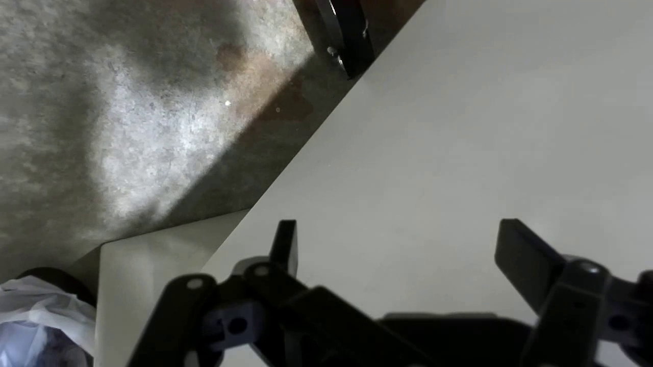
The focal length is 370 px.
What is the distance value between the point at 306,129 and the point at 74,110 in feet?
1.575

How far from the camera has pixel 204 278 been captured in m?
0.109

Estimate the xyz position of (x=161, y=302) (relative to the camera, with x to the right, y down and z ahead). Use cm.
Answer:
(-4.4, 3.1, 9.9)

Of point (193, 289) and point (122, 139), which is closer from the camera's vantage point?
point (193, 289)

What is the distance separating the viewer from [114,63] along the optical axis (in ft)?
2.375

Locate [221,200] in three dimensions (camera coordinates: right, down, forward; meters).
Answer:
(-0.248, 0.032, 0.859)

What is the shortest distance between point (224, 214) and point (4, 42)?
1.627 ft

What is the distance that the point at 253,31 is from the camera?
842 mm

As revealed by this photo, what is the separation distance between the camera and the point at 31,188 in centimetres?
68.4

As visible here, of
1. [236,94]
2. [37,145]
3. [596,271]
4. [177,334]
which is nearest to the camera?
[177,334]

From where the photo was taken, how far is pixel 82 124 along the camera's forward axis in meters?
0.710

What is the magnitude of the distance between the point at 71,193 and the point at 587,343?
0.840 m

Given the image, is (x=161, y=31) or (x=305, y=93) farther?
(x=305, y=93)

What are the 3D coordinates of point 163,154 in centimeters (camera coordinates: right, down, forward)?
(-34.8, -6.7, 78.6)

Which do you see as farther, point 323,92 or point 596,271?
point 323,92

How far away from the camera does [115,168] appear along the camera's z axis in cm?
74.7

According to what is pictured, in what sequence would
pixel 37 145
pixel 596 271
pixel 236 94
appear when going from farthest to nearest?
pixel 236 94 > pixel 37 145 > pixel 596 271

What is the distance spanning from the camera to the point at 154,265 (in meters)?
0.621

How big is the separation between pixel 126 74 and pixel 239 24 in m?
0.258

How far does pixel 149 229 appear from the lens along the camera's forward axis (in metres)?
0.793

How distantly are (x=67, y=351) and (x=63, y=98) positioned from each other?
0.486 m

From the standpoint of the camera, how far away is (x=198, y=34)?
0.788 metres
